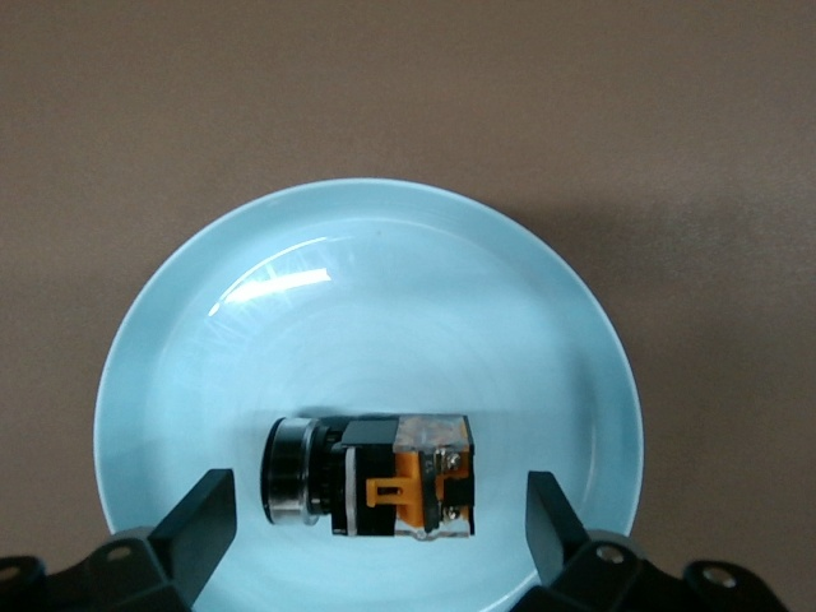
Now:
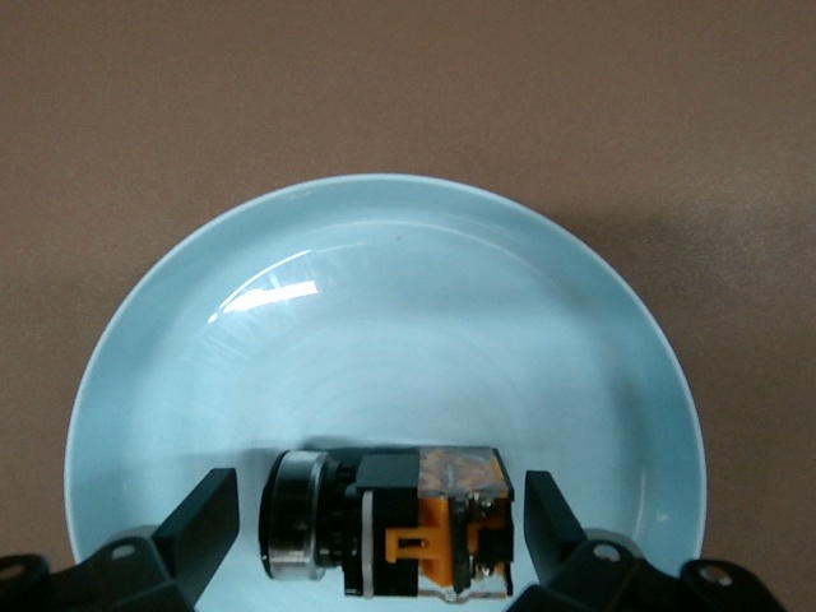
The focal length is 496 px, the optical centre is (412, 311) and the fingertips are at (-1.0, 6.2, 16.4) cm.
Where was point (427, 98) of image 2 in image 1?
[403, 109]
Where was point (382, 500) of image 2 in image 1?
[363, 455]
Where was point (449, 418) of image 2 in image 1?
[425, 389]
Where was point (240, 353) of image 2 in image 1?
[242, 335]
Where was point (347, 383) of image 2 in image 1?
[336, 360]
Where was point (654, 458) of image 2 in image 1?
[602, 422]
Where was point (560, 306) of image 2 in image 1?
[521, 292]
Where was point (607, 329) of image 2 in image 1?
[561, 312]
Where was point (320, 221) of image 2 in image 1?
[310, 219]
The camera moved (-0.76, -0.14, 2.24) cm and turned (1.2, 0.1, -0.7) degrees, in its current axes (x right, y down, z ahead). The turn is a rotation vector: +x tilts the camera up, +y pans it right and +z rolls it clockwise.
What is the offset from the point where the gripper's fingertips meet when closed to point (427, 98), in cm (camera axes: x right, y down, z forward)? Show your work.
Same point in image 1: (403, 109)
Lens distortion: small
With the camera's turn undone = (403, 109) rotated by (-1.2, -0.1, 0.7) degrees = (405, 121)
Parallax in y = 121 - 98 = 23 px
Pixels from centre = 121 - 311 = -190 px
Depth = (focal length × move down - pixels from centre × move ahead) / parallax = (496 × (-0.14) - (-190) × 2.24) / 23 = (-69.44 - (-425.6)) / 23 = 356.16 / 23 = 15.5 cm
Right of the camera = (x - centre x) × depth / focal length = (427 - 412) × 15.5 / 496 = 0.5 cm
Down from the camera = (y - centre y) × depth / focal length = (98 - 311) × 15.5 / 496 = -6.7 cm
From the fingertips = (right, down, depth) - fingertips = (0.5, -6.7, 15.5) - (-1.0, 6.2, 16.4) = (1.5, -12.9, -0.9) cm
Between the fingers? no
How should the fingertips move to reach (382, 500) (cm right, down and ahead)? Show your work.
Same point in image 1: (363, 455)
Lens distortion: small
With the camera's turn undone = (363, 455) rotated by (-1.2, -0.1, 0.7) degrees = (360, 466)
Parallax in y = 466 - 500 = -34 px
Pixels from centre = 466 - 311 = 155 px
Depth = (focal length × move down - pixels from centre × move ahead) / parallax = (496 × (-0.14) - 155 × 2.24) / (-34) = (-69.44 - 347.2) / (-34) = -416.64 / (-34) = 12.3 cm
Right of the camera = (x - centre x) × depth / focal length = (382 - 412) × 12.3 / 496 = -0.7 cm
Down from the camera = (y - centre y) × depth / focal length = (500 - 311) × 12.3 / 496 = 4.7 cm
From the fingertips = (right, down, depth) - fingertips = (-0.7, 4.7, 12.3) - (-1.0, 6.2, 16.4) = (0.3, -1.5, -4.1) cm
Between the fingers? no
